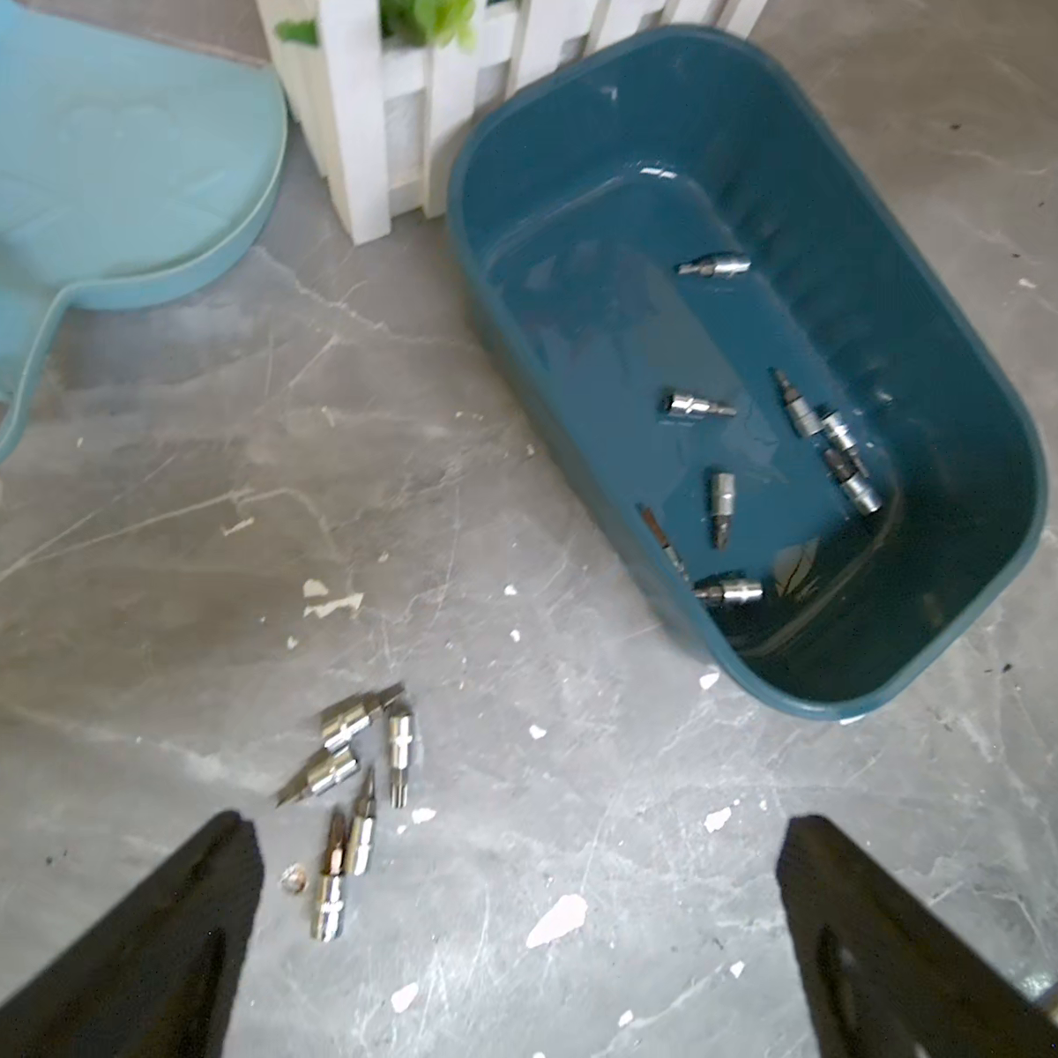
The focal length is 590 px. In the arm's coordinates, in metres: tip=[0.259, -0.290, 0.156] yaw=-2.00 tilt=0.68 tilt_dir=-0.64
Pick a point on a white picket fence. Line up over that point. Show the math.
White picket fence: at (386, 100)
Going straight down, the gripper lands at: (450, 721)
Offset right in the image ≈ -0.030 m
Offset up in the image ≈ 0.205 m
Image right, in the arm's axes = (cos(yaw), sin(yaw)) = (cos(-2.00), sin(-2.00)) = (-0.416, -0.909)
Image up, in the arm's axes = (-sin(yaw), cos(yaw)) = (0.909, -0.416)
Move = offset right × image right + offset up × image up = -0.030 × (-0.416, -0.909) + 0.205 × (0.909, -0.416) = (0.199, -0.058) m
Goal = tip + move = (0.259, -0.290) + (0.199, -0.058) = (0.458, -0.348) m
Length of the move = √(0.199² + (-0.058)²) = 0.207 m
Lined up before the move (within 0.02 m)? 0.207 ≥ 0.02, so no
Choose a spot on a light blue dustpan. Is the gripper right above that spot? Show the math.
Light blue dustpan: at (80, 152)
Going straight down, the gripper lands at: (450, 721)
Offset right in the image ≈ -0.164 m
Offset up in the image ≈ 0.225 m
Image right, in the arm's axes = (cos(yaw), sin(yaw)) = (cos(-2.00), sin(-2.00)) = (-0.416, -0.909)
Image up, in the arm's axes = (-sin(yaw), cos(yaw)) = (0.909, -0.416)
Move = offset right × image right + offset up × image up = -0.164 × (-0.416, -0.909) + 0.225 × (0.909, -0.416) = (0.273, 0.055) m
Goal = tip + move = (0.259, -0.290) + (0.273, 0.055) = (0.532, -0.235) m
Length of the move = √(0.273² + 0.055²) = 0.278 m
Lined up (within 0.02 m)? 0.278 ≥ 0.02, so no
